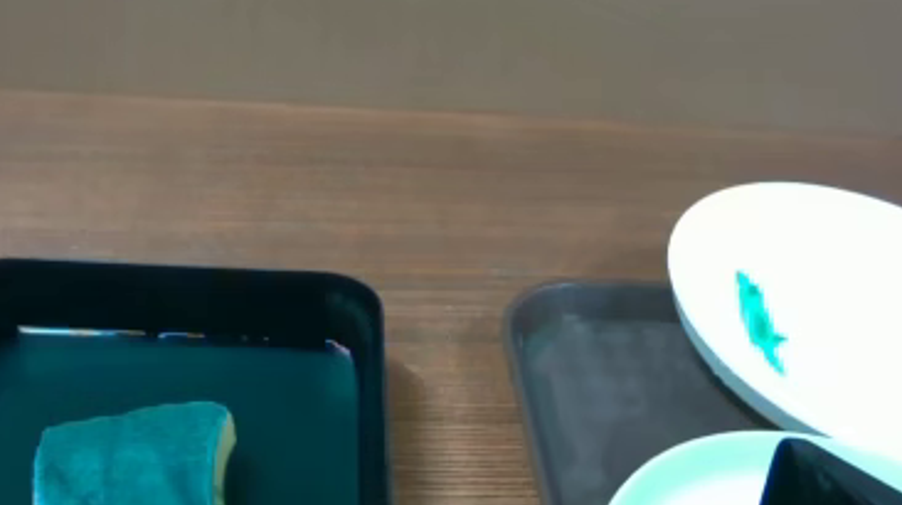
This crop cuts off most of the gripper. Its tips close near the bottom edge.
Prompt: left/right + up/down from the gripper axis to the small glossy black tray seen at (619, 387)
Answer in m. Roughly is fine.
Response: right by 0.11, down by 0.16

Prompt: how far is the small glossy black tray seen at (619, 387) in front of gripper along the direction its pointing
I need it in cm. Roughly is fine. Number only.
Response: 22

